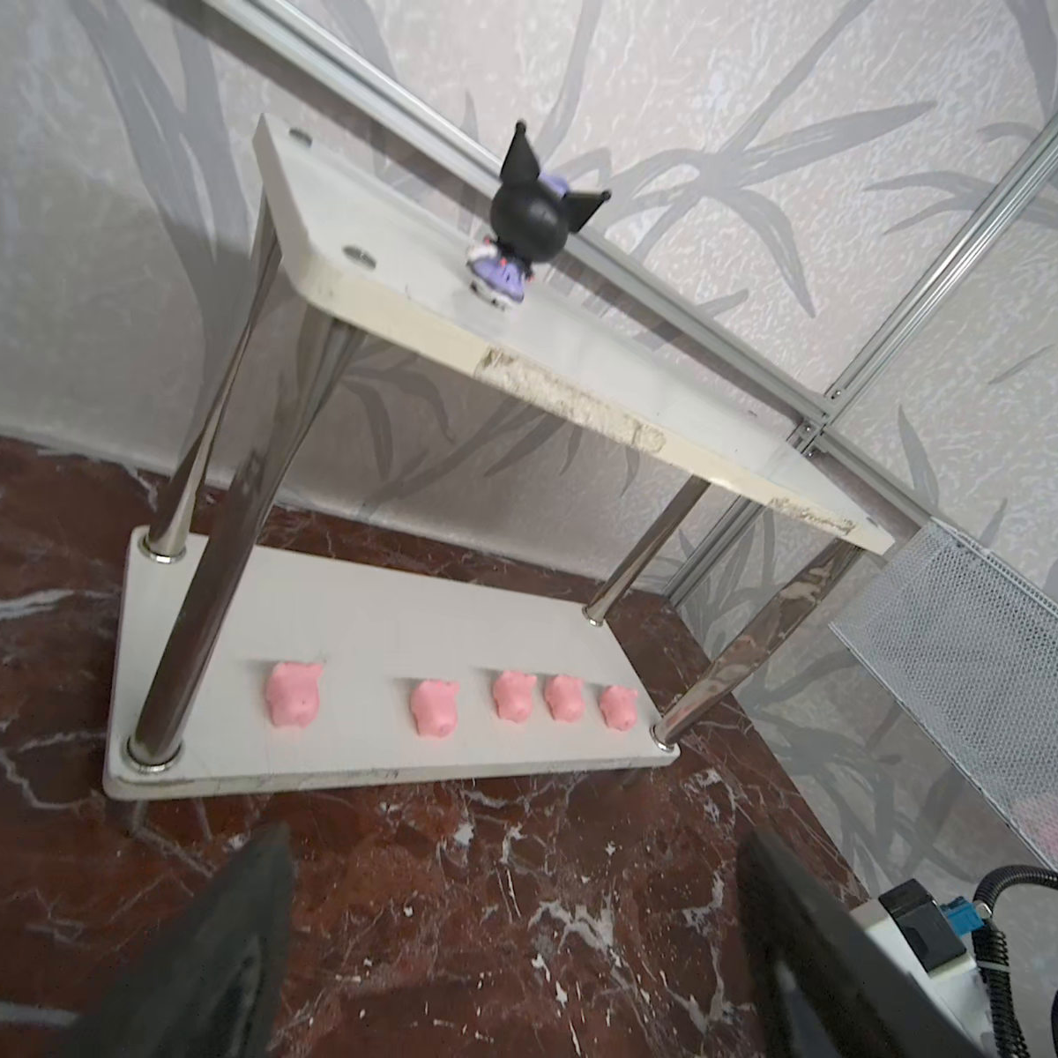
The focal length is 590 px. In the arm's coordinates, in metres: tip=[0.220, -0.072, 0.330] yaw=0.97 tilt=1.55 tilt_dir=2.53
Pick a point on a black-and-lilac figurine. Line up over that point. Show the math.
Black-and-lilac figurine: at (539, 211)
Where the gripper would land: below the picture
Error right in the picture ≈ -0.034 m
Error up in the picture ≈ 0.235 m
Picture right, in the arm's axes = (cos(yaw), sin(yaw)) = (cos(0.97), sin(0.97)) = (0.565, 0.825)
Picture up, in the arm's axes = (-sin(yaw), cos(yaw)) = (-0.825, 0.565)
Move = error right × picture right + error up × picture up = -0.034 × (0.565, 0.825) + 0.235 × (-0.825, 0.565) = (-0.213, 0.105) m
Target = tip + move = (0.220, -0.072) + (-0.213, 0.105) = (0.007, 0.033) m
Length of the move = √((-0.213)² + 0.105²) = 0.237 m
Already lined up (within 0.02 m)? 0.237 ≥ 0.02, so no
